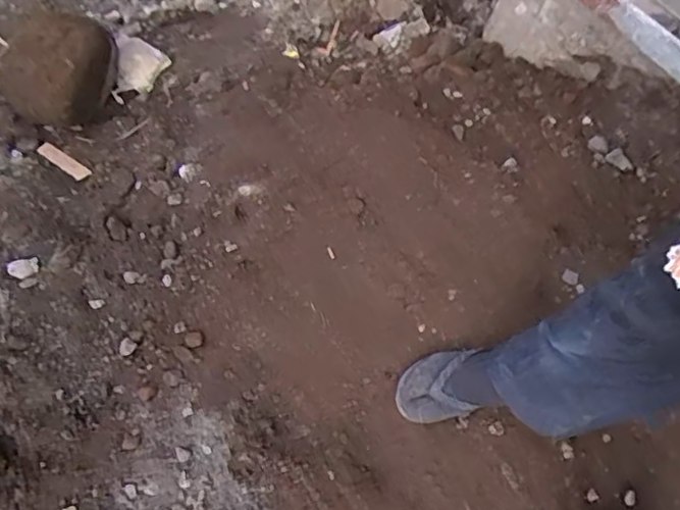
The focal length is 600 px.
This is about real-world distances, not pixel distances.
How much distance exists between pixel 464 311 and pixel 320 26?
2.623ft

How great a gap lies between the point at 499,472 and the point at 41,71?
1.036 m

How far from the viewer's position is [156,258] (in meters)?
1.059

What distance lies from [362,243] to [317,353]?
214 mm

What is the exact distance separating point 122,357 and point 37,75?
552 mm

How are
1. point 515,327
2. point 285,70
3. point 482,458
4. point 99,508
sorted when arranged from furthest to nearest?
point 285,70, point 515,327, point 482,458, point 99,508

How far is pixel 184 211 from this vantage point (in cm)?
112.1

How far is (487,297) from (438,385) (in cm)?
20.0

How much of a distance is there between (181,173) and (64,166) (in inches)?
8.85

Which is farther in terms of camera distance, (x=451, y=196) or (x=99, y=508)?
(x=451, y=196)

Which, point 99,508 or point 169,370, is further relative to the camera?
point 169,370

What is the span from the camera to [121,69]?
1287 mm

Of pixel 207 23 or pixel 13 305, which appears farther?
pixel 207 23

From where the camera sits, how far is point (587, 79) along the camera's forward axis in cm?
128.9

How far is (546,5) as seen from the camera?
1.304 metres

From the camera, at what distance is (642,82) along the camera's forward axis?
120.4 cm

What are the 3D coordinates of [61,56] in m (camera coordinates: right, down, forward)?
(-0.507, -0.361, 1.101)

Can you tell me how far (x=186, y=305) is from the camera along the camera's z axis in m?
1.009

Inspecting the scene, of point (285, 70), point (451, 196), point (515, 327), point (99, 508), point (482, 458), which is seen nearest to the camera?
point (99, 508)

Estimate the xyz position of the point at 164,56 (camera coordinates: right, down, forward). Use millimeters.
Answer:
(-382, -431, 1316)

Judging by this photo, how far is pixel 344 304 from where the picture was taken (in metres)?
1.005

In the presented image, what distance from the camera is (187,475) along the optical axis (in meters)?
0.865

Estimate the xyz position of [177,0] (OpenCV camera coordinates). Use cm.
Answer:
(-38.3, -60.1, 142.8)
